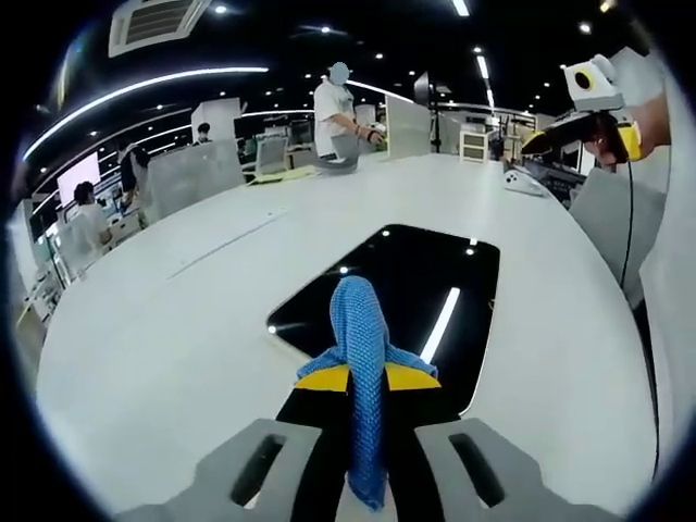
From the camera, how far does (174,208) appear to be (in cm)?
70.6

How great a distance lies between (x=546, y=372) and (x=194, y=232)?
593 millimetres

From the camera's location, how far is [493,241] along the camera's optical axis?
274 millimetres

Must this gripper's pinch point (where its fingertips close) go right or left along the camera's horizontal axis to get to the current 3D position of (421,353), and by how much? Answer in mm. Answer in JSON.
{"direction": "right", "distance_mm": 41}

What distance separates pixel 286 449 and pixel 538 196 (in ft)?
2.561

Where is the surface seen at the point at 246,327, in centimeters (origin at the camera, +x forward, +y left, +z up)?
(17.0, 9.7, -5.2)

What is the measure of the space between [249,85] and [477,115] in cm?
579.9

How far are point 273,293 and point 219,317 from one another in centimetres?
6.0

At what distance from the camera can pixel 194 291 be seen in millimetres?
215

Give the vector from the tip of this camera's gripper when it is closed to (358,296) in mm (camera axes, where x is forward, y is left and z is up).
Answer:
(12, -1, 32)

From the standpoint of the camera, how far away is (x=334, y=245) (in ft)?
0.946

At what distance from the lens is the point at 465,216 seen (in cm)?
35.5

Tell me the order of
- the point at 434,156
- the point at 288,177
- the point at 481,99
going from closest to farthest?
the point at 288,177 → the point at 434,156 → the point at 481,99

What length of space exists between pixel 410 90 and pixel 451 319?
679.1 cm

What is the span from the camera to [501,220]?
0.343 metres

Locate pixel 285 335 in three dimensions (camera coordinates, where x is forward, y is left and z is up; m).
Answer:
(0.157, 0.056, -0.051)

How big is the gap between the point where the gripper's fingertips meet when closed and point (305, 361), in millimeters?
41

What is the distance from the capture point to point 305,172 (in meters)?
0.903

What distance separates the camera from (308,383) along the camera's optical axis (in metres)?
0.083

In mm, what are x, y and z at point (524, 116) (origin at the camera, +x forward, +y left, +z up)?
(4020, -4394, 4013)

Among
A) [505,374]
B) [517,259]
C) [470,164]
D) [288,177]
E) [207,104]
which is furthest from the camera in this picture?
[207,104]

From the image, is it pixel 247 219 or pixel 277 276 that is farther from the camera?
pixel 247 219

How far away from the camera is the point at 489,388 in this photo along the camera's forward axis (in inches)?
4.40

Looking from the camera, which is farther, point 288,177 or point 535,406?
point 288,177

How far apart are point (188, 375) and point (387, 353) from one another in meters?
0.151

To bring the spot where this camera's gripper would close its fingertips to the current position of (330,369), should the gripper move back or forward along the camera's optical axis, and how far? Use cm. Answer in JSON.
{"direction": "back", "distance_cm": 2.7}

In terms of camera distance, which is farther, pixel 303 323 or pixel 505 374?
pixel 303 323
